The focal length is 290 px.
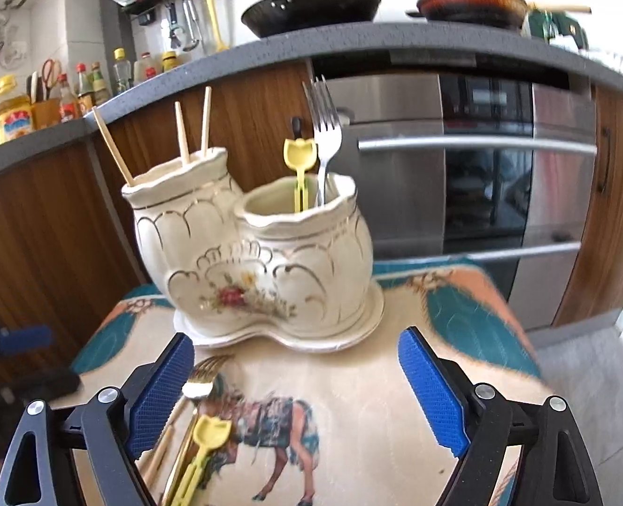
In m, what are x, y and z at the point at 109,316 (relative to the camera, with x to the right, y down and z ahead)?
(-0.255, 0.080, 0.295)

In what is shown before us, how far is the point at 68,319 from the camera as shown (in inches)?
15.18

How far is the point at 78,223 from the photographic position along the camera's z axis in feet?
1.421

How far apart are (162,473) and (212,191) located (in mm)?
195

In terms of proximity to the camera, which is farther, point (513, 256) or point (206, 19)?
point (206, 19)

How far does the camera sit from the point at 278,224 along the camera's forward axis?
0.156 metres

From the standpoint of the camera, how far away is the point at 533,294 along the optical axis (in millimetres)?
541

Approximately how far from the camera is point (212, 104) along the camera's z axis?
415mm

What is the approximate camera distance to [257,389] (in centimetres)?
19.2

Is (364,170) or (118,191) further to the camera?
(118,191)

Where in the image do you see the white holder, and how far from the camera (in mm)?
(250, 266), 177 mm

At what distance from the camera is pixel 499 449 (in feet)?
0.149

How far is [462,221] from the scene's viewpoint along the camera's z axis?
0.487m

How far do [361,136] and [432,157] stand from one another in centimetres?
12.2

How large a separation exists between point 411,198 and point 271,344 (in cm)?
35.9

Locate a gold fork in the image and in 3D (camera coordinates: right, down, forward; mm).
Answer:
[198,388], at (-80, 97, 180)

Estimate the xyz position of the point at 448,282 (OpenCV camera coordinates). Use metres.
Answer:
(0.131, 0.028, 0.256)

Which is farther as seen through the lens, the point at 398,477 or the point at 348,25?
the point at 348,25

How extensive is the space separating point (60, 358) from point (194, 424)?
0.420m
